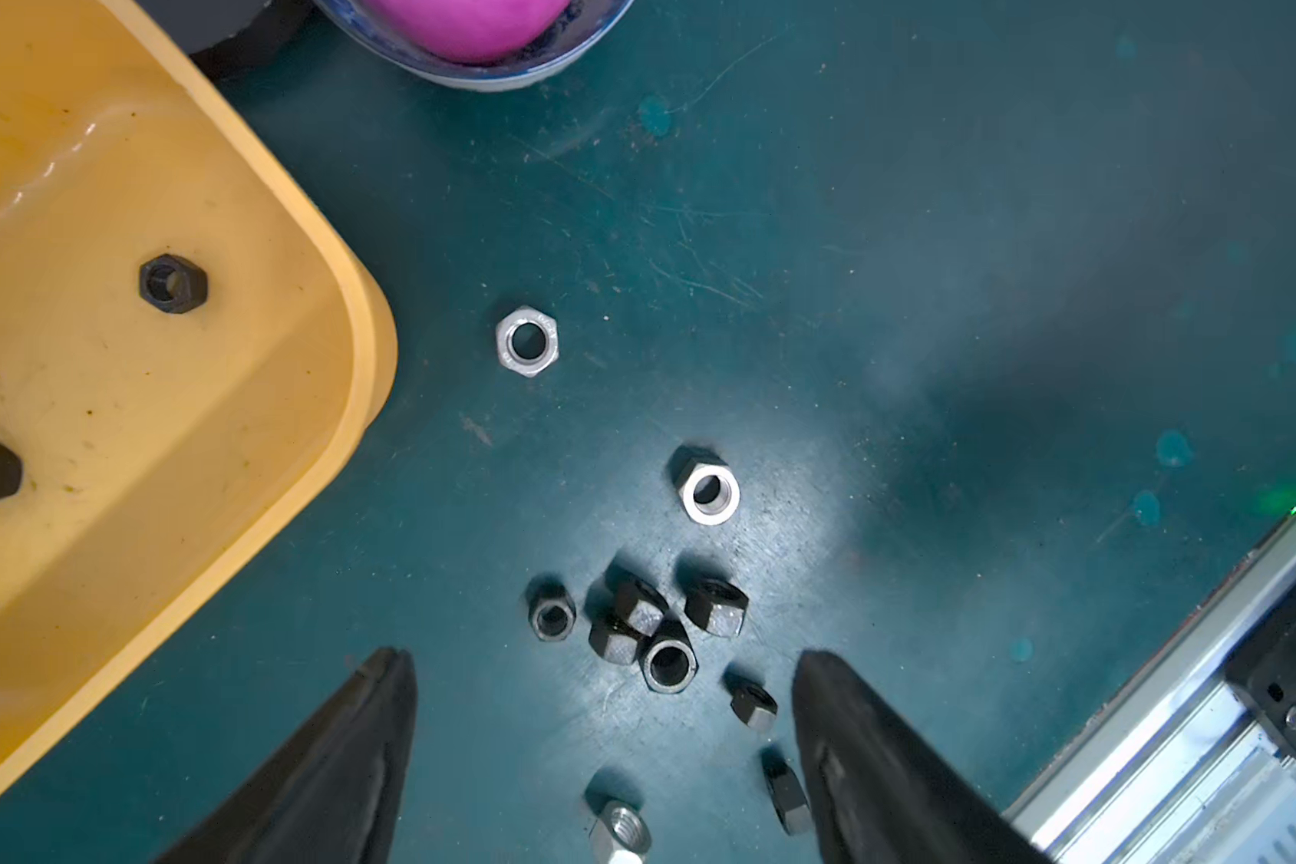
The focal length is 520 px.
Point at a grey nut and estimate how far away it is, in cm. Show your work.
Position in the image: (717, 603)
Edges: (687, 597), (744, 616)
Size in pixels = √((744 − 687)² + (616 − 597)²) = 60 px
Real size ≈ 2.3 cm
Distance = focal length × real size ÷ size in pixels = 520 × 2.3 ÷ 60 = 19.9 cm
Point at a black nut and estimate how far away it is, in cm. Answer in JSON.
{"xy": [170, 280], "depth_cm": 18.8}
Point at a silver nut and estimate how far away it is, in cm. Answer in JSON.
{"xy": [529, 367], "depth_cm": 19.7}
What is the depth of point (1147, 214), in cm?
22.8
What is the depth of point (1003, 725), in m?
0.25
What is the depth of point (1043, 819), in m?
0.25
